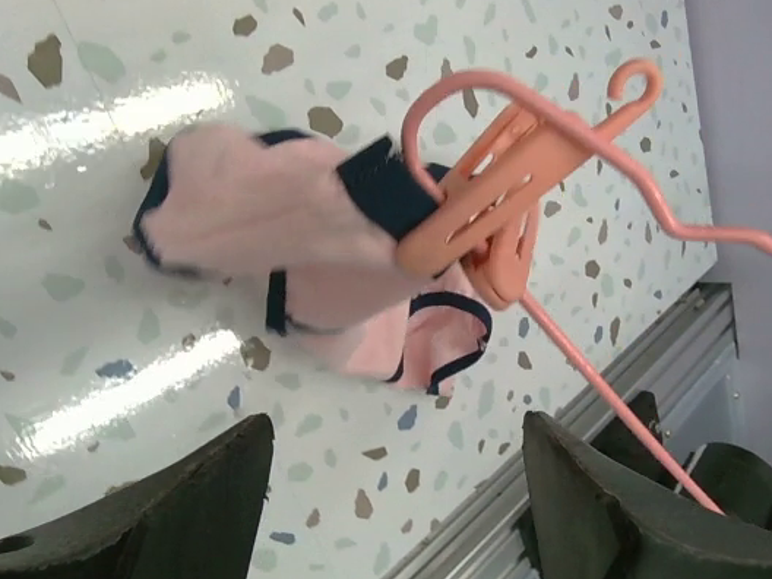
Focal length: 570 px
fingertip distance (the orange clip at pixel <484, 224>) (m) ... 0.058
